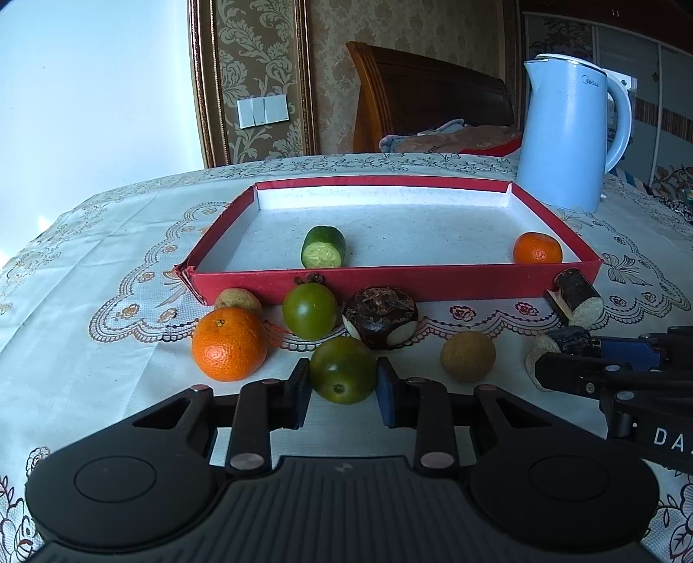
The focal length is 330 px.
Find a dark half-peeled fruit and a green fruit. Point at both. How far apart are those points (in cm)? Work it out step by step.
Dark half-peeled fruit: at (381, 317), depth ≈ 18.1 cm
Green fruit: at (309, 307), depth ≈ 18.5 cm
Gap across the image ≈ 4.1 cm
Depth gap = 18.5 - 18.1 = 0.4 cm
Total distance = sqrt(gap across the image^2 + depth gap^2) = sqrt(4.1^2 + 0.4^2) = 4.1 cm
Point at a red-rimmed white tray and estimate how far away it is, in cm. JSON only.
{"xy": [434, 237], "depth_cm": 29.9}
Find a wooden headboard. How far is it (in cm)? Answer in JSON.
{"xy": [407, 94], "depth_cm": 120.4}
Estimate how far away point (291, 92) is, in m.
0.91
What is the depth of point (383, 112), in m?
1.11
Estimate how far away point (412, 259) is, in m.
0.27
